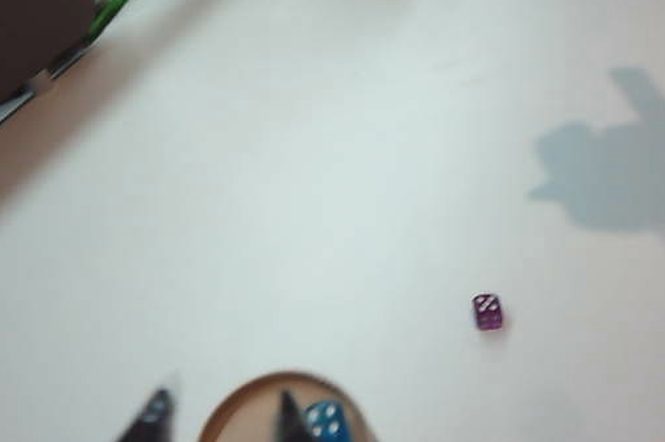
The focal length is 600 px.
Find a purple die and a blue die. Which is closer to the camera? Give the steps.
Purple die: pixel (487, 305), depth ~ 27.8 cm
Blue die: pixel (324, 416), depth ~ 16.6 cm
Compare the depths: 16.6 < 27.8
Answer: blue die
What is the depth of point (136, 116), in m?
0.515
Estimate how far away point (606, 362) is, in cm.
25.7
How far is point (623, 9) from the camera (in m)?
0.446
